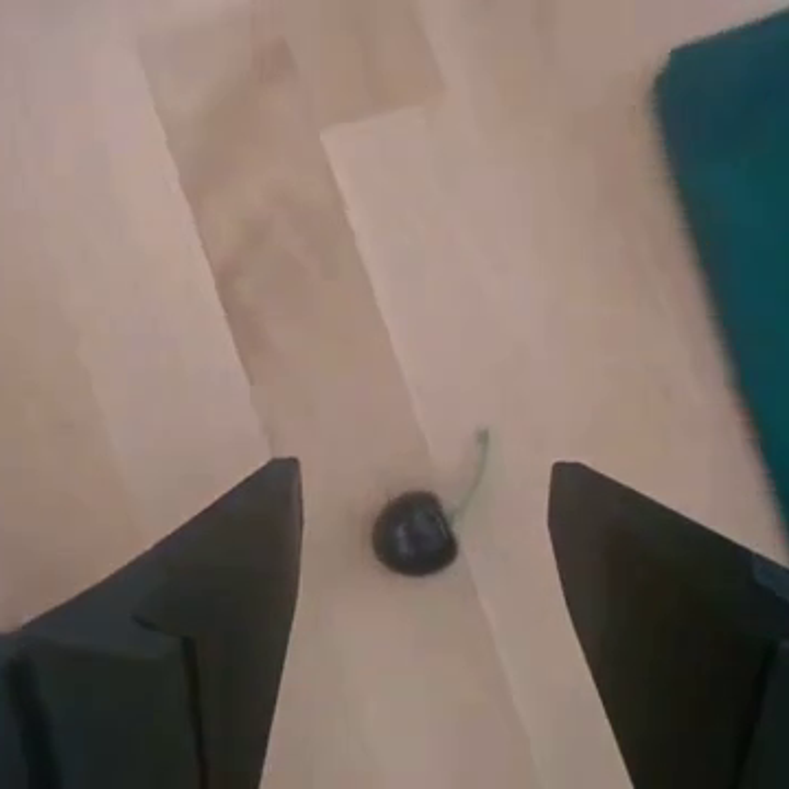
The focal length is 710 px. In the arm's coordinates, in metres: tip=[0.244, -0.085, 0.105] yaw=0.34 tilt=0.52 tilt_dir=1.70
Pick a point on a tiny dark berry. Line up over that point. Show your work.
Tiny dark berry: at (415, 533)
Spot straight below the gripper: (341, 507)
Offset right in the image ≈ 0.019 m
Offset up in the image ≈ -0.008 m
Image right, in the arm's axes = (cos(yaw), sin(yaw)) = (cos(0.34), sin(0.34)) = (0.943, 0.333)
Image up, in the arm's axes = (-sin(yaw), cos(yaw)) = (-0.333, 0.943)
Move = offset right × image right + offset up × image up = 0.019 × (0.943, 0.333) + (-0.008) × (-0.333, 0.943) = (0.021, -0.001) m
New position = tip + move = (0.244, -0.085) + (0.021, -0.001) = (0.265, -0.086) m
Length of the move = √(0.021² + (-0.001)²) = 0.021 m
Lined up already (within 0.02 m)? 0.021 ≥ 0.02, so no
